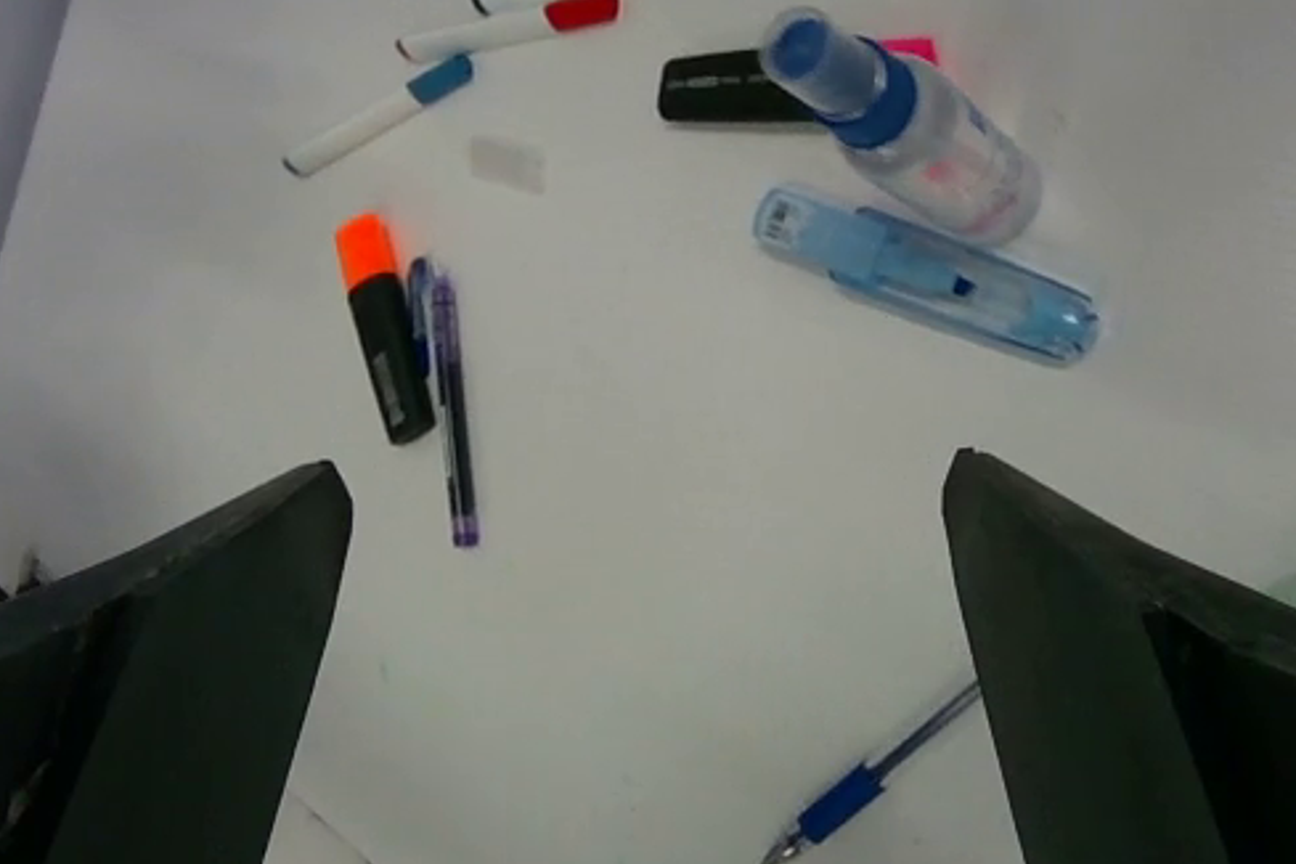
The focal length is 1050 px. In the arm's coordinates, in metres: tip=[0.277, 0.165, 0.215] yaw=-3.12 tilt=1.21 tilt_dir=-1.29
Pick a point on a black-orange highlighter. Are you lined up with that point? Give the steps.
Black-orange highlighter: at (361, 242)
Going straight down, the gripper lands at: (1040, 542)
Gap right in the image ≈ -0.285 m
Gap up in the image ≈ 0.147 m
Image right, in the arm's axes = (cos(yaw), sin(yaw)) = (cos(-3.12), sin(-3.12)) = (-1.000, -0.022)
Image up, in the arm's axes = (-sin(yaw), cos(yaw)) = (0.022, -1.000)
Move = gap right · image right + gap up · image up = -0.285 · (-1.000, -0.022) + 0.147 · (0.022, -1.000) = (0.288, -0.141) m
Target = tip + move = (0.277, 0.165) + (0.288, -0.141) = (0.565, 0.024) m
Length of the move = √(0.288² + (-0.141)²) = 0.321 m
Lined up (within 0.02 m)? 0.321 ≥ 0.02, so no
